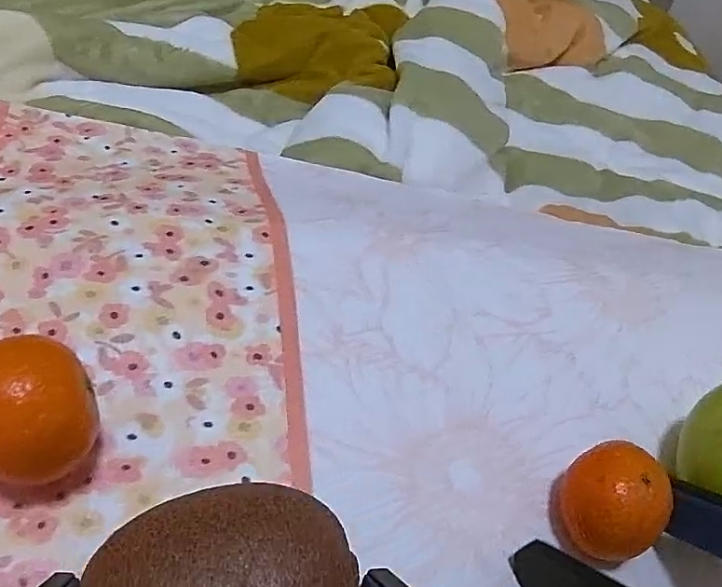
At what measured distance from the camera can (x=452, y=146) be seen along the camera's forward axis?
0.550 metres

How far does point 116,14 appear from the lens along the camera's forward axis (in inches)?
23.00

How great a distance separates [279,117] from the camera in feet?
1.873

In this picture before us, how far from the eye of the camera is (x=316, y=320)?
219mm

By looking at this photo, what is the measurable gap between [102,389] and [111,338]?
1.7 centimetres

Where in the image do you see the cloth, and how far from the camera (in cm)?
[455,338], 23.4 cm

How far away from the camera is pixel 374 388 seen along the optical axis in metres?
0.211

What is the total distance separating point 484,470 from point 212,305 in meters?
0.097

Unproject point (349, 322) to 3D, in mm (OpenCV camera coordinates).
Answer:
(-4, 9, 223)

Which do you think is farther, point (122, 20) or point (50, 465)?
point (122, 20)

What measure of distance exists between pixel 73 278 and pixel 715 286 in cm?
29.0

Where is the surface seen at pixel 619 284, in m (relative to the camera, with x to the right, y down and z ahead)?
(0.111, -0.007, 0.285)

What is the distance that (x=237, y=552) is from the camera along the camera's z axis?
126 millimetres

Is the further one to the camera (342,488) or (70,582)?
(342,488)

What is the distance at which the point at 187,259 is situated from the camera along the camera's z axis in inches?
8.55

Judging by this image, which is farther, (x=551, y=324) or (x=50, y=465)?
(x=551, y=324)

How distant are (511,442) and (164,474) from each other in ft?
0.359

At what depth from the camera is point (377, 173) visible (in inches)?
19.56
